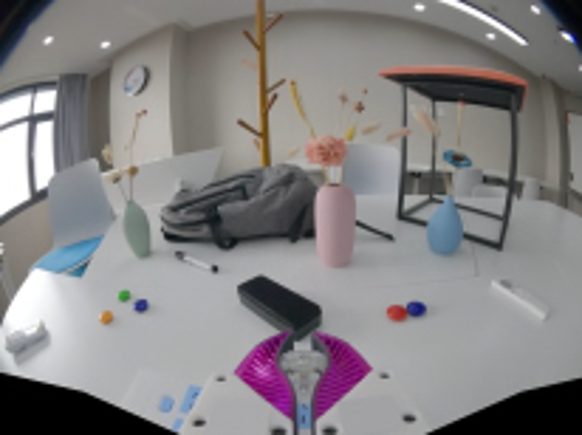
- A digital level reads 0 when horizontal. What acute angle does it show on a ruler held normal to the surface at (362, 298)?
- 90°.
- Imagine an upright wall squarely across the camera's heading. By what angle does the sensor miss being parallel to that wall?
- 17°.
